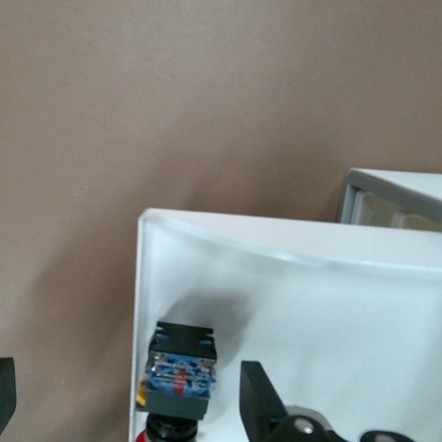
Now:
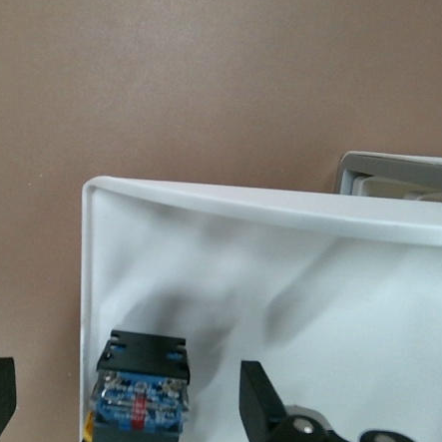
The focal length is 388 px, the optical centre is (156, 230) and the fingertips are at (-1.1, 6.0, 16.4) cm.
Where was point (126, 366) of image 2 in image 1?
[170, 349]
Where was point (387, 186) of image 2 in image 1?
[381, 203]
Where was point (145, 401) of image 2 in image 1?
[184, 374]
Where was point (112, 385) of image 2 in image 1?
[160, 362]
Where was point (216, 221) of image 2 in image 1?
[239, 250]
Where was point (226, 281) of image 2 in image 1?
[245, 287]
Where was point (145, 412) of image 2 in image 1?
[184, 382]
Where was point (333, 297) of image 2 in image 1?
[327, 304]
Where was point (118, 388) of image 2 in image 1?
[165, 365]
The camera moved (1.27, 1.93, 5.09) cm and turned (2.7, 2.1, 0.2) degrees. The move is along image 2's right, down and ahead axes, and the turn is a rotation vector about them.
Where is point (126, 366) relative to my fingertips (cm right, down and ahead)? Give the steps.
In image 1: (170, 349)
Lens distortion: small
Corrected for the turn = (170, 349) rotated by (-2.7, -2.1, -0.2) degrees = (156, 369)
Parallax in x = 156 - 126 = 30 px
Pixels from centre = 156 - 156 = 0 px
Depth = (focal length * move right - pixels from centre * move ahead) / parallax = (388 * 1.27 - 0 * 5.09) / 30 = (492.76 - 0) / 30 = 492.76 / 30 = 16.4 cm
Right of the camera = (x - centre x) * depth / focal length = (126 - 156) * 16.4 / 388 = -1.3 cm
Down from the camera = (y - centre y) * depth / focal length = (366 - 230) * 16.4 / 388 = 5.7 cm
From the fingertips = (right, down, depth) - fingertips = (-1.3, 5.7, 16.4) - (-1.1, 6.0, 16.4) = (-0.2, -0.3, 0.0) cm
Is that point where the fingertips would close? yes
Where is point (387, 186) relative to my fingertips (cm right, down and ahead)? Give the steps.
In image 1: (381, 203)
Lens distortion: small
Corrected for the turn = (381, 203) rotated by (-2.7, -2.1, -0.2) degrees = (362, 221)
Parallax in y = 221 - 186 = 35 px
Pixels from centre = 221 - 230 = -9 px
Depth = (focal length * move down - pixels from centre * move ahead) / parallax = (388 * 1.93 - (-9) * 5.09) / 35 = (748.84 - (-45.81)) / 35 = 794.65 / 35 = 22.7 cm
Right of the camera ~ 13.7 cm
Down from the camera ~ -2.6 cm
From the fingertips = (right, down, depth) - fingertips = (13.7, -2.6, 22.7) - (-1.1, 6.0, 16.4) = (14.8, -8.6, 6.3) cm
Is that point where the fingertips would close? no
